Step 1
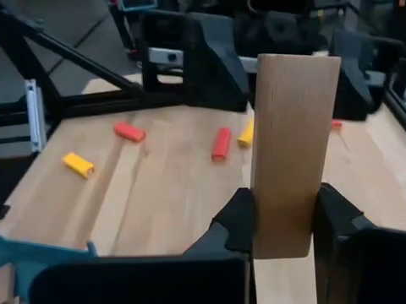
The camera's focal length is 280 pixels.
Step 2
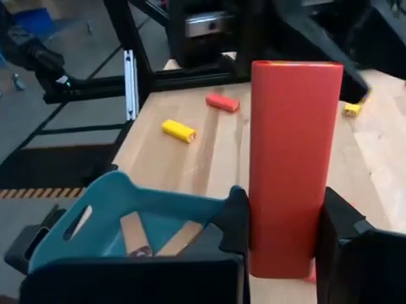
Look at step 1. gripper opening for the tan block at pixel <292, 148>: 2.4 cm
